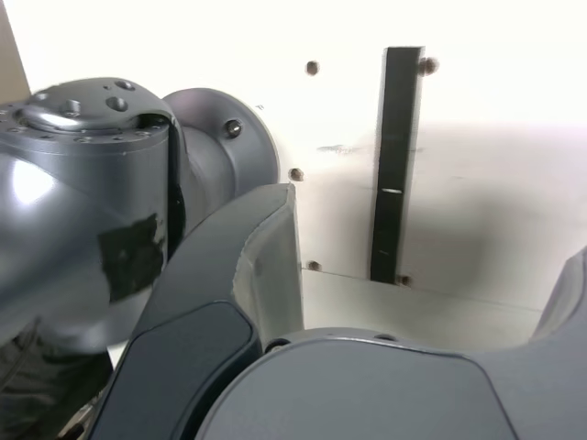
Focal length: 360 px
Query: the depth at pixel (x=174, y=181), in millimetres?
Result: 174 mm
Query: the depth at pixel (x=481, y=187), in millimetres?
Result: 204 mm
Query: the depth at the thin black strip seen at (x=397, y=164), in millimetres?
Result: 215 mm
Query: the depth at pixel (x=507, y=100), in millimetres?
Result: 183 mm
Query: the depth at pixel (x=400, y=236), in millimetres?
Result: 233 mm
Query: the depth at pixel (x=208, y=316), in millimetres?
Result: 72 mm
